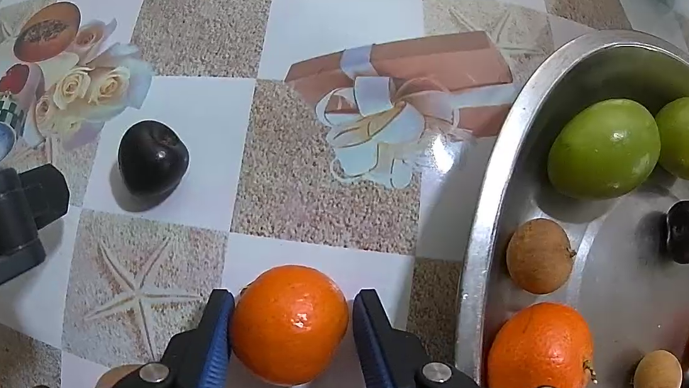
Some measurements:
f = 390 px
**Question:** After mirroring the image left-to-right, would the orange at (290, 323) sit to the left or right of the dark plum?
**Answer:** left

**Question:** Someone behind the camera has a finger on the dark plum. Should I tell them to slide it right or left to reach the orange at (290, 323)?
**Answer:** right

